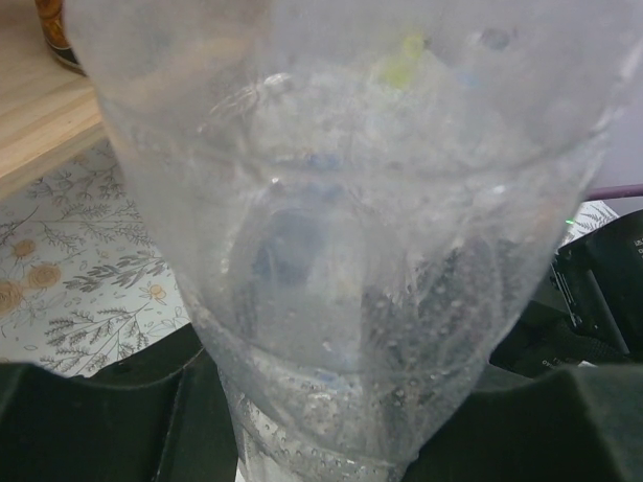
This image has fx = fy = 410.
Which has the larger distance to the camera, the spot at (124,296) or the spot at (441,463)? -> spot at (124,296)
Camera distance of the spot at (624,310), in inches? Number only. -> 8.7
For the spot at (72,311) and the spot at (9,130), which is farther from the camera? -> spot at (72,311)
